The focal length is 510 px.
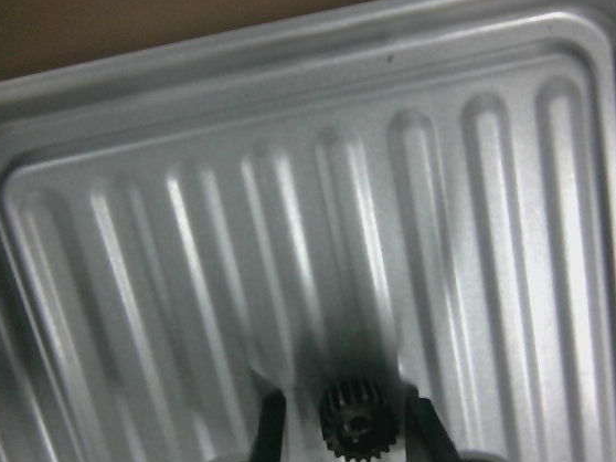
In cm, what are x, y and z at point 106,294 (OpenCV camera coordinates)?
(-5.7, 1.8, 14.5)

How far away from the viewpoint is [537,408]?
0.16 m

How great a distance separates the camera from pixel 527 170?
0.14 metres

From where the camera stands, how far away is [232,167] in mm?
140

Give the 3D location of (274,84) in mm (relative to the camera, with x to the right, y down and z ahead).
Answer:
(-9, -39, 137)

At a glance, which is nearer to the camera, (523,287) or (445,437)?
(445,437)

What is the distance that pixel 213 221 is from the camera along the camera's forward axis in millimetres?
143

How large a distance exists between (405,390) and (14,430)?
0.375 feet

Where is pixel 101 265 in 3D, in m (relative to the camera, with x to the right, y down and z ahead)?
(-0.058, 0.010, 0.143)

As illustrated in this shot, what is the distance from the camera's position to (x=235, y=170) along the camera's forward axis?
0.14m

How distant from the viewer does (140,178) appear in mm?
140

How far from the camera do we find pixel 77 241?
0.465ft

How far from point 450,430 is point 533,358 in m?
0.03

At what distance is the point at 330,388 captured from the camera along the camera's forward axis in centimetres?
15.3

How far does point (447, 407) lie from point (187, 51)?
127mm

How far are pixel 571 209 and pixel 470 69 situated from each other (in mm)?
50

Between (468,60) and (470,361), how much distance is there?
0.09 m

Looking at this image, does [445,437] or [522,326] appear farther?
[522,326]

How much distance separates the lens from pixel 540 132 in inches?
5.64

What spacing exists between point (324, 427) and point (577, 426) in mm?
83
